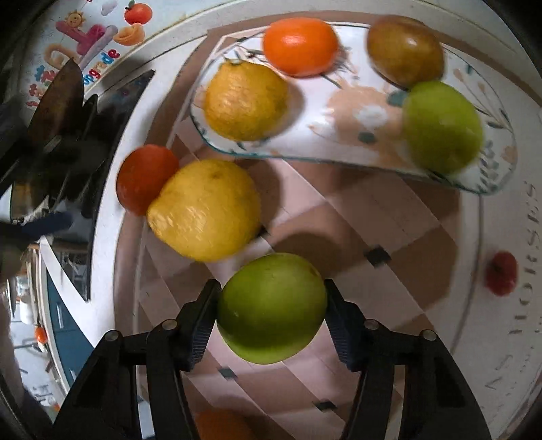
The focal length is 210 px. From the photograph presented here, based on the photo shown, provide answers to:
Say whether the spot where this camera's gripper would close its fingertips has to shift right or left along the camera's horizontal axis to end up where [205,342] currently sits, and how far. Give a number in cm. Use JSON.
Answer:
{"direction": "left", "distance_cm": 3.1}

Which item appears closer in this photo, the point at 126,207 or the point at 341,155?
the point at 341,155

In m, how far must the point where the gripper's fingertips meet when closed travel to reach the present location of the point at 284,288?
0.042

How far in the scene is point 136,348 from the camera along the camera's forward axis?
6.1 cm

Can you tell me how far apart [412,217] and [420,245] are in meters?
0.019

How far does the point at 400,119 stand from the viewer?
0.111 meters

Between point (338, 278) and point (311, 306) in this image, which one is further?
point (338, 278)

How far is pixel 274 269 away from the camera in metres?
0.094

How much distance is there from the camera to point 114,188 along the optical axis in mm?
215

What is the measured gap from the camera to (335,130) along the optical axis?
12.5 cm

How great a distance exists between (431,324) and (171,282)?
20.4cm

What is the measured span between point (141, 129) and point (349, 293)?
290 mm

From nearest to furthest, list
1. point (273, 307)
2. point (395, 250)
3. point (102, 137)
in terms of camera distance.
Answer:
point (273, 307) → point (395, 250) → point (102, 137)

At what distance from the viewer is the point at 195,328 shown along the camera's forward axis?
0.246 feet

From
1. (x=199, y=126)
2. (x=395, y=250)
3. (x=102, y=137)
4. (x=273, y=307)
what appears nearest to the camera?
(x=273, y=307)

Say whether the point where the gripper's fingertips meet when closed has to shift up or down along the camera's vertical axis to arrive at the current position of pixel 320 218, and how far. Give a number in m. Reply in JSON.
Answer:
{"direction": "up", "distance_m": 0.044}

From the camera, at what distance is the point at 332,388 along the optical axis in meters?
0.112

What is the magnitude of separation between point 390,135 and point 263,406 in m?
0.224

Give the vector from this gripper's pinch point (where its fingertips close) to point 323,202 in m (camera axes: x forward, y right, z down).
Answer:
(0.002, 0.033, -0.054)

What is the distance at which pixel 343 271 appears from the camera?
0.400 ft

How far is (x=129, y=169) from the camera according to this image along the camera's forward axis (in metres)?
0.130

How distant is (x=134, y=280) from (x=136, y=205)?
90mm

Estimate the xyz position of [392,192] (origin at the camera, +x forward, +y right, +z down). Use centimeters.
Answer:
(11.7, 7.9, -2.4)

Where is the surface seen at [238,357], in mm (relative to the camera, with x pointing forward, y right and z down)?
(136, -24, 97)

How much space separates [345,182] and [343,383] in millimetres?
139

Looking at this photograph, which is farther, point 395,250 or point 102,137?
point 102,137

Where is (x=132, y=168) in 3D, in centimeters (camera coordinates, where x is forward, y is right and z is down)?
(13.0, -10.5, -4.7)
